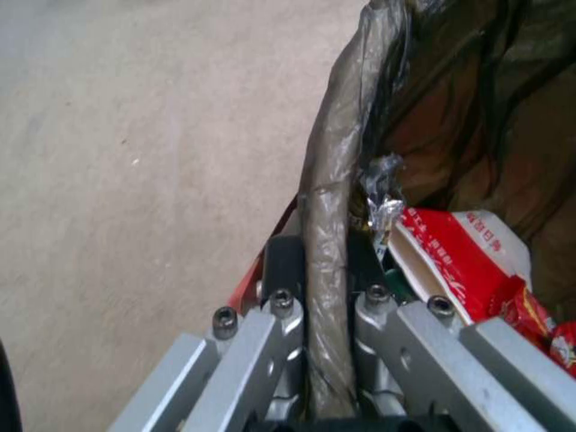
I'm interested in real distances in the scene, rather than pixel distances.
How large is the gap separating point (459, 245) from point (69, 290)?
1.660 feet

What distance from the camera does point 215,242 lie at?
0.426m

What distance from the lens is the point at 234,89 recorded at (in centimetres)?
59.8

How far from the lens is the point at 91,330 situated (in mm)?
383

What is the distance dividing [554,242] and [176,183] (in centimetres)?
49.1

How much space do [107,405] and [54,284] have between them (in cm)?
18.0

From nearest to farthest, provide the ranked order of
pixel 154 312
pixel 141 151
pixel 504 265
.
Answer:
pixel 504 265, pixel 154 312, pixel 141 151

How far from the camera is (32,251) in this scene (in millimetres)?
454

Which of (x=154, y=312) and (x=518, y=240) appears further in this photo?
(x=154, y=312)

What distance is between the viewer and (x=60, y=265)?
436mm

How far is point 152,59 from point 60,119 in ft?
0.708

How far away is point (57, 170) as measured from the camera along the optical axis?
53.7 centimetres

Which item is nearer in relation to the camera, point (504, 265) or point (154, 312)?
point (504, 265)

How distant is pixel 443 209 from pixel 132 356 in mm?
386

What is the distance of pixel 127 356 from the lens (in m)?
0.362

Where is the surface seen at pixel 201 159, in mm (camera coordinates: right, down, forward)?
(-151, -80, 514)

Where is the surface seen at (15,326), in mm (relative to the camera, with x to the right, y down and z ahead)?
(-374, 110, 396)

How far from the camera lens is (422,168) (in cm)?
26.2

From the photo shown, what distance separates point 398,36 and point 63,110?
736 millimetres

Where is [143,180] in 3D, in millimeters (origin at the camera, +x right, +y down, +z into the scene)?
(-249, -51, 504)

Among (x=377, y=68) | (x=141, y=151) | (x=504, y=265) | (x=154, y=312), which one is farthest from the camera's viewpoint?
(x=141, y=151)

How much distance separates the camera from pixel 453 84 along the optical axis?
0.205 meters
